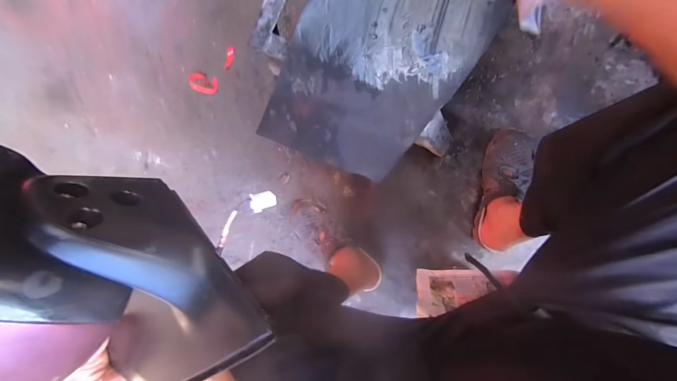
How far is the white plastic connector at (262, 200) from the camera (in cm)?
29.5
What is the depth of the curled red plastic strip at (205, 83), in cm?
77.5
